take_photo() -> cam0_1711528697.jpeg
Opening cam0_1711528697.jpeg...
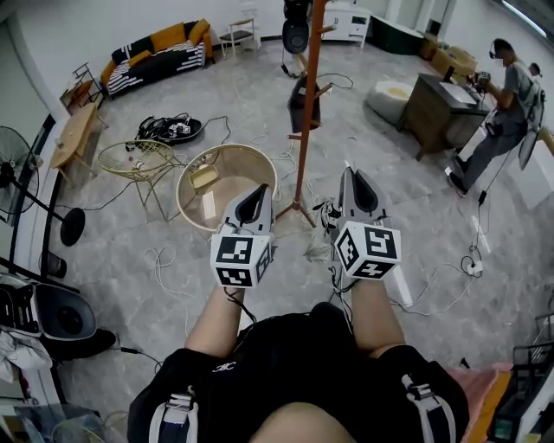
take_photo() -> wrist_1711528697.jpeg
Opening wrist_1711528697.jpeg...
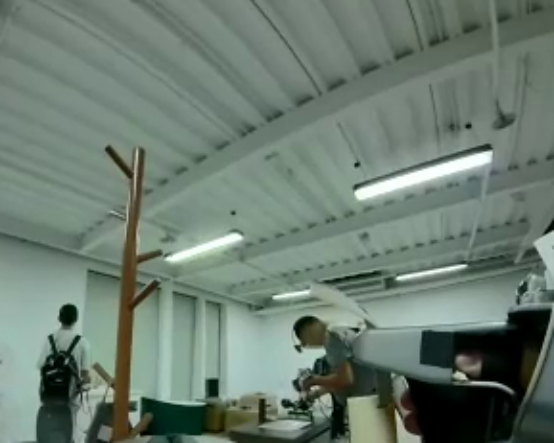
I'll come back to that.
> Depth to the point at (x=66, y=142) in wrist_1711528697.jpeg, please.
2.43 meters.
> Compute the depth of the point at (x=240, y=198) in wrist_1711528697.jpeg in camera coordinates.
3.92 meters.
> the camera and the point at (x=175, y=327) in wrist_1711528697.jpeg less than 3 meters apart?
Nope.
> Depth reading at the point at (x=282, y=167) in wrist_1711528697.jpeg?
3.47 meters.
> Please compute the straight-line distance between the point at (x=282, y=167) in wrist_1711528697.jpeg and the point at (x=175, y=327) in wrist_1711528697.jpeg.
4.31 meters.
